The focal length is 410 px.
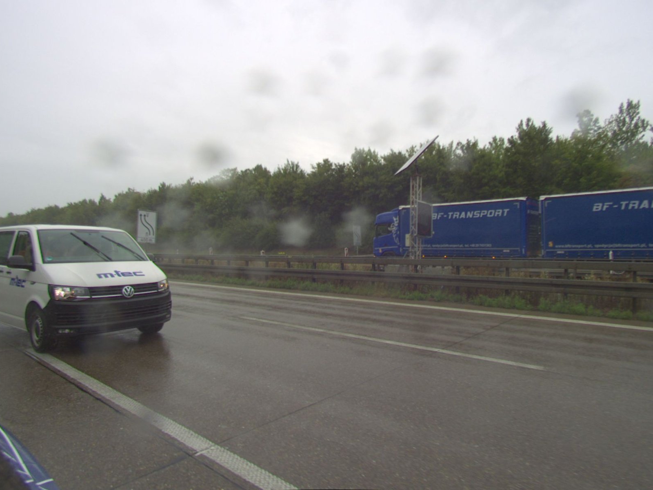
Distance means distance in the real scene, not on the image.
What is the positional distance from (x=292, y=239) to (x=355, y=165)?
11.8 meters

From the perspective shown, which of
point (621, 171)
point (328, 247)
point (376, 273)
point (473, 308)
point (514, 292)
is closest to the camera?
point (473, 308)

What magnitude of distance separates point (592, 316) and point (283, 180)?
4976 cm

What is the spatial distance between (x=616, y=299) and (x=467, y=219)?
14.9 meters

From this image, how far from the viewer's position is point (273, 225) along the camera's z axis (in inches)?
2000

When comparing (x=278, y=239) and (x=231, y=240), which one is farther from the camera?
(x=231, y=240)

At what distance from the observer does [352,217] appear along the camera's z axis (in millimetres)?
46574

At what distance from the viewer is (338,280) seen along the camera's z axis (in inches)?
571

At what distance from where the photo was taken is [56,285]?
22.6 feet

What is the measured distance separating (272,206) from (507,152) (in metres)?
31.7

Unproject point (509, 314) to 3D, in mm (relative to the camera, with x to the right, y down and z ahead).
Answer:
(4006, 1479, 8817)

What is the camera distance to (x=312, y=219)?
50.6m

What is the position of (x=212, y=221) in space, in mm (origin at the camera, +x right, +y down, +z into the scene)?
(-18987, -3769, 68101)

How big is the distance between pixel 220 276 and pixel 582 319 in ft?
45.2

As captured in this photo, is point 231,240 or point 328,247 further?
point 231,240

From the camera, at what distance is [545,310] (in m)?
9.03

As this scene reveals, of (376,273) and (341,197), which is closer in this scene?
(376,273)

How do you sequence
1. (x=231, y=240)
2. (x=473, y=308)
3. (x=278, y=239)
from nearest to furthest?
1. (x=473, y=308)
2. (x=278, y=239)
3. (x=231, y=240)

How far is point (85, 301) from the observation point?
7077 millimetres

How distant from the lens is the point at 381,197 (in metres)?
43.6

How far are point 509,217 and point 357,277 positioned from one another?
42.2ft

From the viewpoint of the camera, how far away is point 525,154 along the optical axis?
35.1 meters

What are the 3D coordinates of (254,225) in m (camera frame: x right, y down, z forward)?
(-10.00, -2.64, 56.82)
